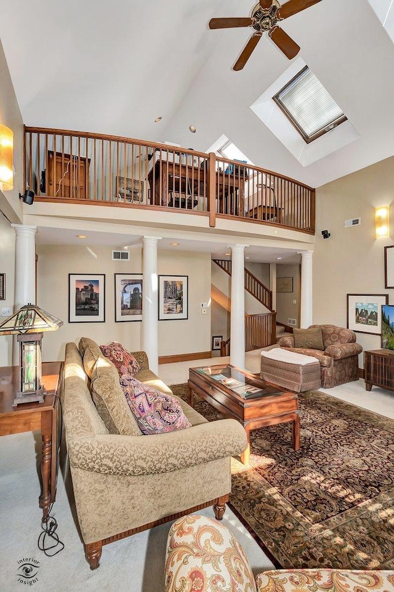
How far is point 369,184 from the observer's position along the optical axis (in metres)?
4.86

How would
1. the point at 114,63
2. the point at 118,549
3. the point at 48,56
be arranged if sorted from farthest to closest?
the point at 114,63 > the point at 48,56 > the point at 118,549

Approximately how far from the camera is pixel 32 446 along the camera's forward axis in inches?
106

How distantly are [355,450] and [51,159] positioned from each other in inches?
213

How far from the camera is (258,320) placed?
715cm

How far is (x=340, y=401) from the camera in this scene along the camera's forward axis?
385cm

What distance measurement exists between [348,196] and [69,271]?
18.0ft

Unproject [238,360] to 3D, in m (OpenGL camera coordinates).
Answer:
(0.78, -1.22, -5.23)

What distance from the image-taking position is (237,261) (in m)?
5.30

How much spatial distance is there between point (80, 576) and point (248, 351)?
5884mm

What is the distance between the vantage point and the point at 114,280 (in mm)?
5641

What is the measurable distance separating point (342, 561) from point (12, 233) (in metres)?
4.45

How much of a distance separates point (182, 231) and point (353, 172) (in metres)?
3.35

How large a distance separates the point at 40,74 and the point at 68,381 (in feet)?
11.3

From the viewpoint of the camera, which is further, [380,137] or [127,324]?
[127,324]

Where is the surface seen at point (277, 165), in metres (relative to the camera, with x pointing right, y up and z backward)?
(1.68, 2.71, -5.77)

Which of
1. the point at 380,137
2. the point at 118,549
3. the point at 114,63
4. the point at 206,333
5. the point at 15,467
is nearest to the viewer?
the point at 118,549

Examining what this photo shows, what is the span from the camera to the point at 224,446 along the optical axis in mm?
1629

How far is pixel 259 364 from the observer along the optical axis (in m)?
5.87

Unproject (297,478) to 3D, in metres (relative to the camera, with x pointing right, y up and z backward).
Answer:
(0.81, -1.47, -2.24)

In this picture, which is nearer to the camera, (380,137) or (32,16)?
(32,16)

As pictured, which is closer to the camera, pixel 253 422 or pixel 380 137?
pixel 253 422

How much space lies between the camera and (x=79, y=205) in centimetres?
378
